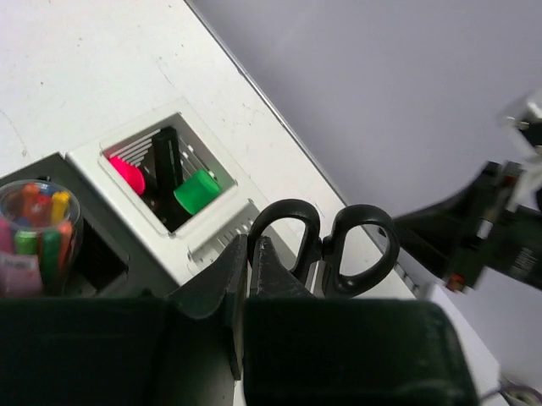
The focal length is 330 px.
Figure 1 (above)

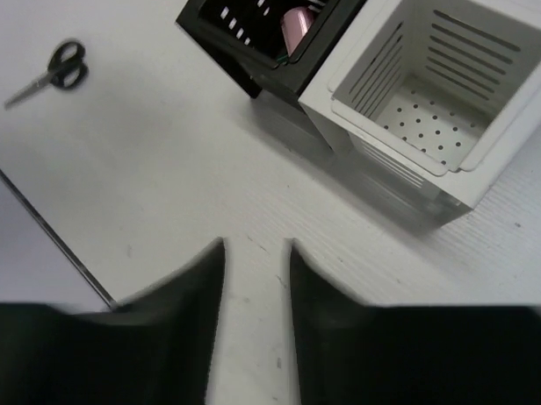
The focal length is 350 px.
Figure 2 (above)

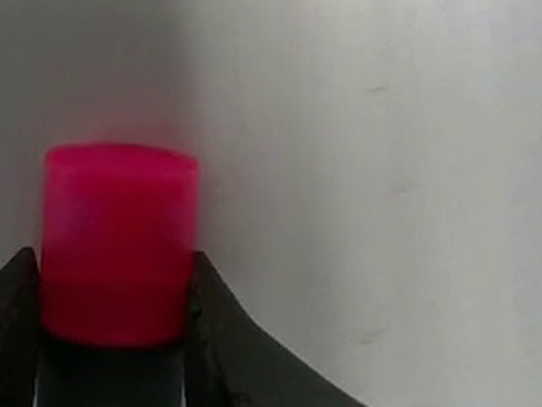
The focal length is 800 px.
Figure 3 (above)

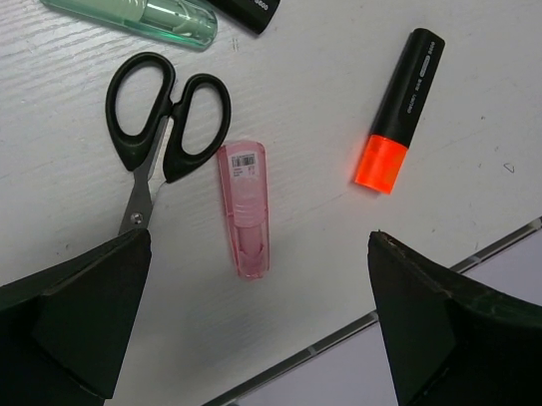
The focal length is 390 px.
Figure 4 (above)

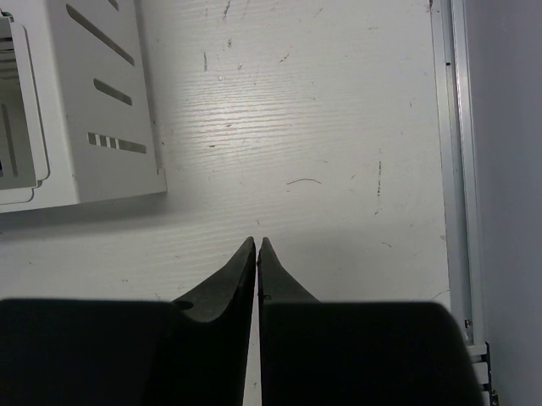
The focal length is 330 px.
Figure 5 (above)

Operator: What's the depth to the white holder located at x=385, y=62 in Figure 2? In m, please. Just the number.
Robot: 0.218
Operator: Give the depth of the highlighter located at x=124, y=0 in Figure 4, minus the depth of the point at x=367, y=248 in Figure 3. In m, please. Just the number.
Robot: 0.032
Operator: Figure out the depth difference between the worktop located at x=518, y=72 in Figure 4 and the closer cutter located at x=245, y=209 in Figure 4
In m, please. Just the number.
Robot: 0.059
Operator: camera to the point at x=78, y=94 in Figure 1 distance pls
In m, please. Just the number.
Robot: 0.362
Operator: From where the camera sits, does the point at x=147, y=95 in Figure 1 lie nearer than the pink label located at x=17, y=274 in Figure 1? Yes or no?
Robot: no
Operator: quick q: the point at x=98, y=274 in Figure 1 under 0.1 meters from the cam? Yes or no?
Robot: no
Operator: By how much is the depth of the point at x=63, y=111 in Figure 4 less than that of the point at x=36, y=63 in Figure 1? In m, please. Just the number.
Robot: 0.152
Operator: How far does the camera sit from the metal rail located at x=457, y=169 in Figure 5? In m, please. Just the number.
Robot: 0.289
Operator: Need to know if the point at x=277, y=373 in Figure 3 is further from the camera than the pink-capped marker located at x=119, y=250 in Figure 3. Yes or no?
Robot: no
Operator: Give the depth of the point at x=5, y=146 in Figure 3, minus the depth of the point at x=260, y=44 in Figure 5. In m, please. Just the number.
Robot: -0.131
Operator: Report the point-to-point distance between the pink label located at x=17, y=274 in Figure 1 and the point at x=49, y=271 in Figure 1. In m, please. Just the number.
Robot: 0.015
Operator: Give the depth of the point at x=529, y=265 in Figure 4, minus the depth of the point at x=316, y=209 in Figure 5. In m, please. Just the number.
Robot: 0.045
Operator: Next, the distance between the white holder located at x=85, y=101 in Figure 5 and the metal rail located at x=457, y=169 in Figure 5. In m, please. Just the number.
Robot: 0.286
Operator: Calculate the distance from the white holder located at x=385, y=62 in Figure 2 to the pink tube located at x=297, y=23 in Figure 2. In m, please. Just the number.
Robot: 0.094
